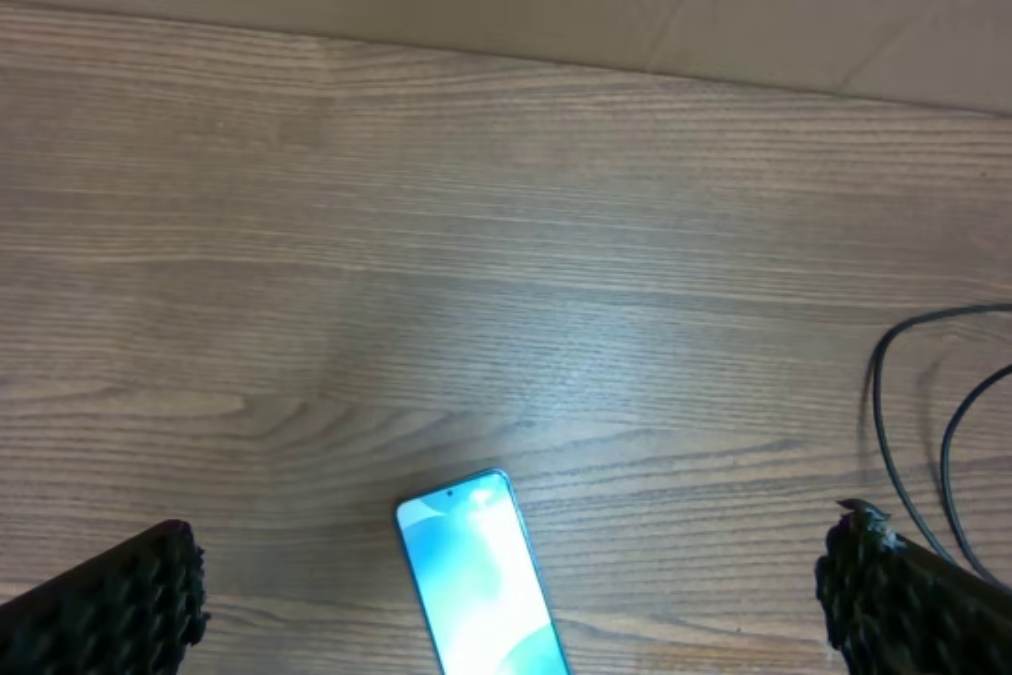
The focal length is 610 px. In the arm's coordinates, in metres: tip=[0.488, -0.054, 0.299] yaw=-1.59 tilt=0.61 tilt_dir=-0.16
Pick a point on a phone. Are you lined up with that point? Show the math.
Phone: pixel (461, 525)
Spot straight below the gripper: (442, 461)
Offset right in the picture ≈ 0.013 m
Offset up in the picture ≈ -0.040 m
Picture right, in the arm's axes = (cos(yaw), sin(yaw)) = (cos(-1.59), sin(-1.59)) = (-0.019, -1.000)
Picture up, in the arm's axes = (-sin(yaw), cos(yaw)) = (1.000, -0.019)
Move = offset right * picture right + offset up * picture up = 0.013 * (-0.019, -1.000) + (-0.040) * (1.000, -0.019) = (-0.040, -0.012) m
Goal = tip + move = (0.488, -0.054) + (-0.040, -0.012) = (0.448, -0.066) m
Distance to move = sqrt((-0.040)^2 + (-0.012)^2) = 0.042 m
Lined up (within 0.02 m)? 0.042 >= 0.02, so no
